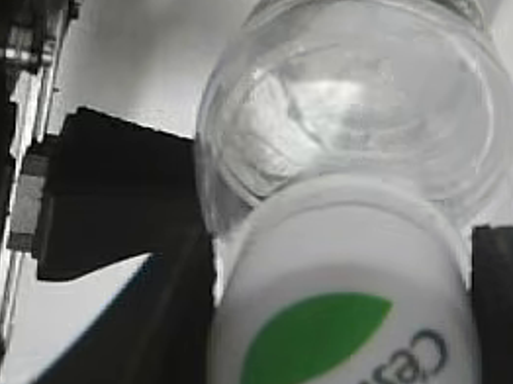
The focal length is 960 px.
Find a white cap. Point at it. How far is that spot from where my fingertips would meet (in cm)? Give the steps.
Where the fingertips would meet: at (345, 301), depth ~ 12.1 cm
White cap: at (343, 369), depth ~ 10.3 cm
Forward = object depth - fingertip depth = 10.3 - 12.1 = -1.8 cm
Right of the fingertips ~ 0.0 cm
Down from the fingertips ~ 0.3 cm
Straight-line distance = sqrt(forward**2 + right**2 + down**2) = sqrt((-1.8)**2 + 0.0**2 + 0.3**2) = 1.8 cm
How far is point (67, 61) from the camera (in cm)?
27.2
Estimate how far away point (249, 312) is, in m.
0.10
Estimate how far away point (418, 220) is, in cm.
11.1
